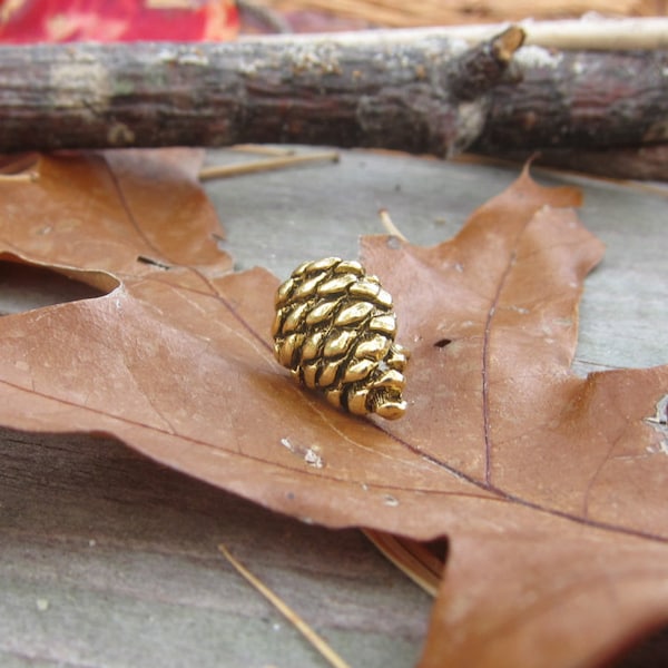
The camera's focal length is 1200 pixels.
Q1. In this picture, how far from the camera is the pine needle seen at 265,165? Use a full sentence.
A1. In this image, the depth of the pine needle seen at 265,165 is roughly 8.0 inches.

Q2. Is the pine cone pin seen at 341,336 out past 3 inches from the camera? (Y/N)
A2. Y

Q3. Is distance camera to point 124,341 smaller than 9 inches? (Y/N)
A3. Y

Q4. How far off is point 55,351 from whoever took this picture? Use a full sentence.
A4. The distance between the lens and point 55,351 is 4.7 inches.

